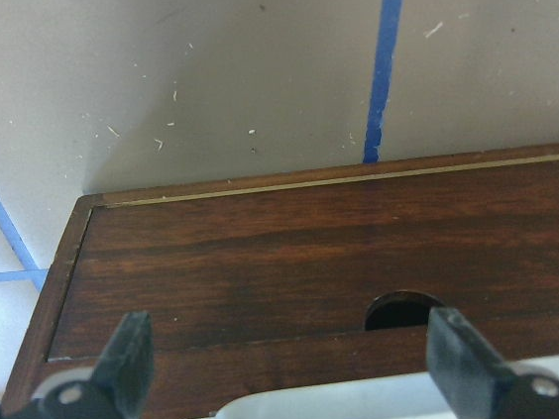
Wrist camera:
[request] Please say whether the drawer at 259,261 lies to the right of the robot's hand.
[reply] no
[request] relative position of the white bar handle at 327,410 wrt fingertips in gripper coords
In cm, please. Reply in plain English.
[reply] Move the gripper 1.3 cm right, 3.4 cm down and 0.5 cm back.
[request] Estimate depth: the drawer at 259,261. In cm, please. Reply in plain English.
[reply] It's 23.3 cm away.
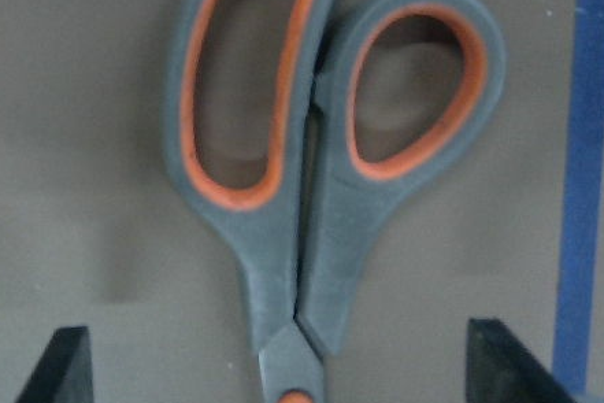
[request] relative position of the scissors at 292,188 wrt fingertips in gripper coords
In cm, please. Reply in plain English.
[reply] Move the gripper 0.3 cm right, 4.0 cm up and 0.9 cm back.
